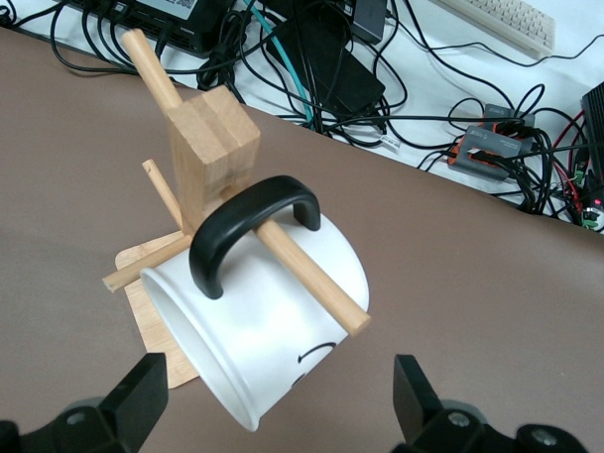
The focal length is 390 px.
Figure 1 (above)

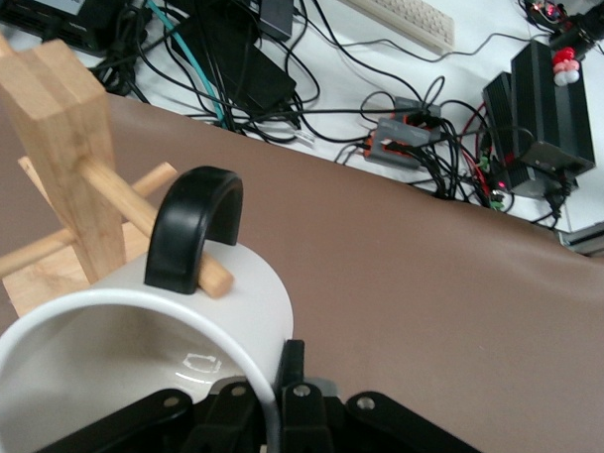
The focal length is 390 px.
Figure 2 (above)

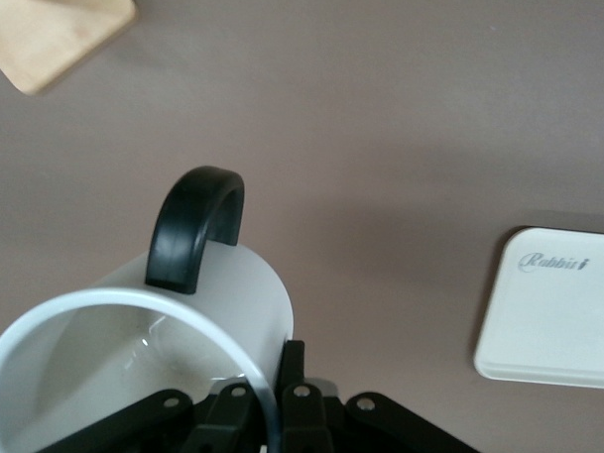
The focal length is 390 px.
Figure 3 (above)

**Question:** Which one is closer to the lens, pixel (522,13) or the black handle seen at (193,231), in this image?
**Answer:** black handle seen at (193,231)

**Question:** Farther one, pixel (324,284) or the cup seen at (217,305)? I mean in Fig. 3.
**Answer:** pixel (324,284)

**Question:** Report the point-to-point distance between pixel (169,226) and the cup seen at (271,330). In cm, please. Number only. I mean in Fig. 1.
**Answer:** 34.0

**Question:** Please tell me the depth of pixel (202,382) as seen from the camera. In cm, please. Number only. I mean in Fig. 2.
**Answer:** 19.6

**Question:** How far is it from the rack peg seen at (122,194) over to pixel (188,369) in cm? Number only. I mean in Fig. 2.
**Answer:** 10.1

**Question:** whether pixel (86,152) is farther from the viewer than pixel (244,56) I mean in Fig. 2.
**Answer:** no

